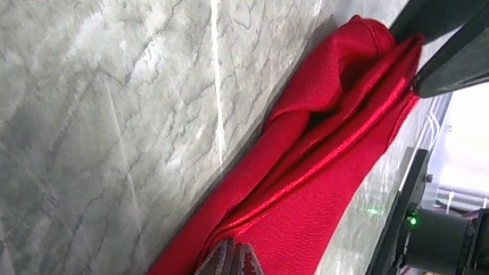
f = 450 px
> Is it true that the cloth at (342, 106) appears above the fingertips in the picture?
yes
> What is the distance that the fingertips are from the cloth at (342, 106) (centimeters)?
~7.8 cm
